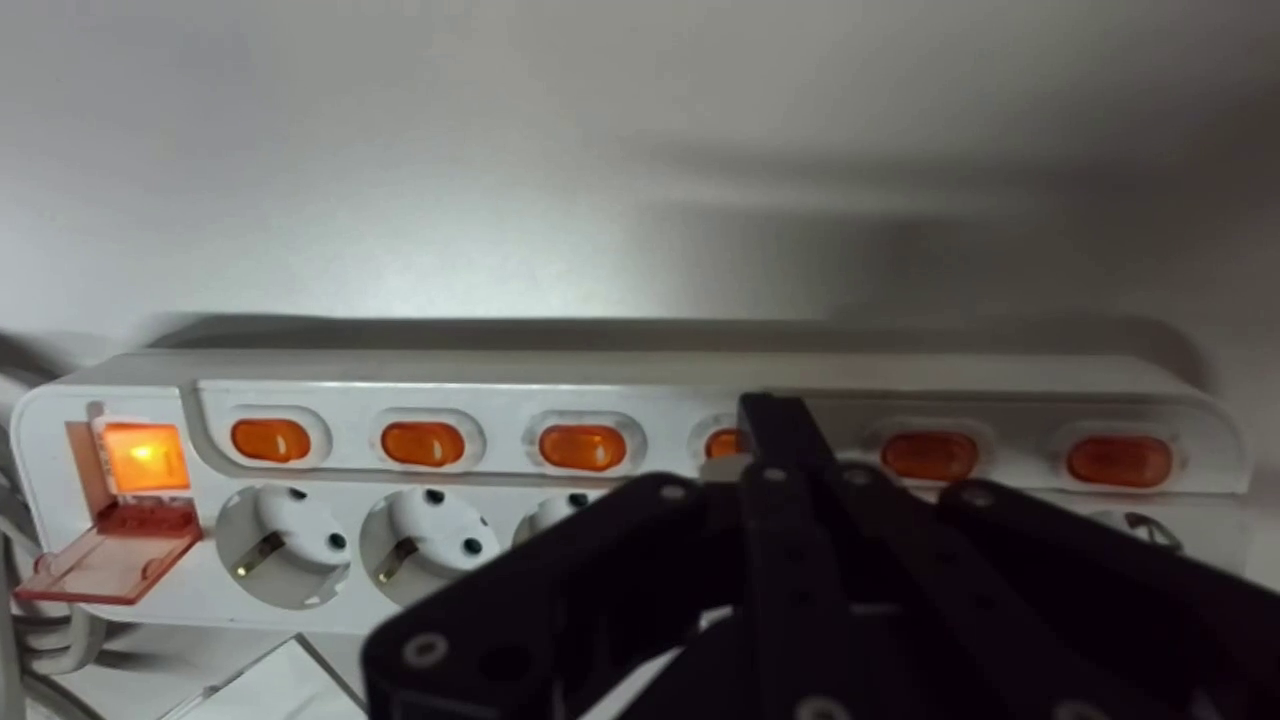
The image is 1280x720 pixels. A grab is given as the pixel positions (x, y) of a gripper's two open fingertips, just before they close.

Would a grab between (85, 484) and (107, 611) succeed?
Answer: Yes

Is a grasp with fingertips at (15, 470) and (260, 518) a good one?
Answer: No

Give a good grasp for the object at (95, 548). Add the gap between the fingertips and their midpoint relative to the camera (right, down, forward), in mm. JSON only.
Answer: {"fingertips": [[15, 519], [254, 582]], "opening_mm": 70, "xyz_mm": [-138, 51, 199]}

